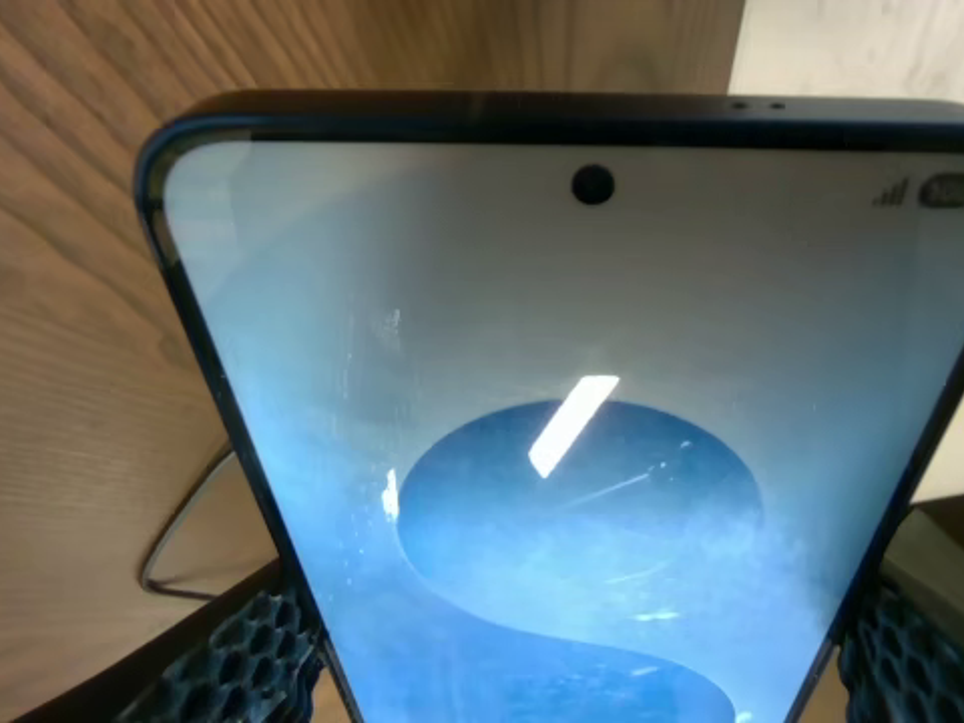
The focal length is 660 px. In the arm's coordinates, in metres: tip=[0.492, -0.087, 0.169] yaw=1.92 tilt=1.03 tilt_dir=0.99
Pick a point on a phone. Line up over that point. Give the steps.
Phone: pixel (589, 322)
Going straight down, the gripper lands at: (558, 593)
Offset right in the picture: about 0.018 m
Offset up in the picture: about 0.047 m
Picture right, in the arm's axes = (cos(yaw), sin(yaw)) = (cos(1.92), sin(1.92)) = (-0.342, 0.940)
Picture up, in the arm's axes = (-sin(yaw), cos(yaw)) = (-0.940, -0.342)
Move = offset right * picture right + offset up * picture up = 0.018 * (-0.342, 0.940) + 0.047 * (-0.940, -0.342) = (-0.050, 0.001) m
New position = tip + move = (0.492, -0.087) + (-0.050, 0.001) = (0.442, -0.086) m
Length of the move = sqrt((-0.050)^2 + 0.001^2) = 0.050 m
Lined up before the move (within 0.02 m)? 0.050 >= 0.02, so no
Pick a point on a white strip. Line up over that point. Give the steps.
White strip: pixel (593, 388)
Going straight down, the gripper lands at: (558, 593)
Offset right in the picture: about 0.015 m
Offset up in the picture: about 0.041 m
Picture right, in the arm's axes = (cos(yaw), sin(yaw)) = (cos(1.92), sin(1.92)) = (-0.342, 0.940)
Picture up, in the arm's axes = (-sin(yaw), cos(yaw)) = (-0.940, -0.342)
Move = offset right * picture right + offset up * picture up = 0.015 * (-0.342, 0.940) + 0.041 * (-0.940, -0.342) = (-0.044, 0.000) m
New position = tip + move = (0.492, -0.087) + (-0.044, 0.000) = (0.448, -0.087) m
Length of the move = sqrt((-0.044)^2 + 0.000^2) = 0.044 m
Lined up before the move (within 0.02 m)? 0.044 >= 0.02, so no
